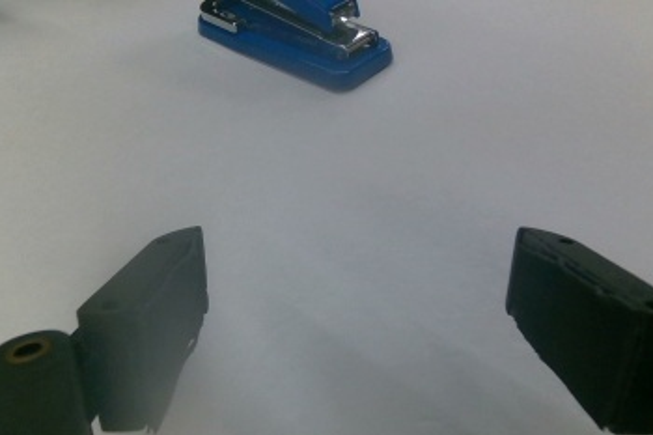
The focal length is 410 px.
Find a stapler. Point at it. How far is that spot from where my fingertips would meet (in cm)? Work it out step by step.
Where the fingertips would meet: at (352, 247), depth ~ 11.2 cm
Stapler: at (299, 34), depth ~ 22.8 cm
Ahead = object depth - fingertip depth = 22.8 - 11.2 = 11.6 cm
Right of the fingertips ~ -2.1 cm
Down from the fingertips ~ -11.3 cm
Straight-line distance = sqrt(ahead**2 + right**2 + down**2) = sqrt(11.6**2 + (-2.1)**2 + (-11.3)**2) = 16.3 cm
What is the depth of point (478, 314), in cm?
13.4
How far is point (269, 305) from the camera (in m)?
0.141
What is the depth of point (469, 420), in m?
0.114
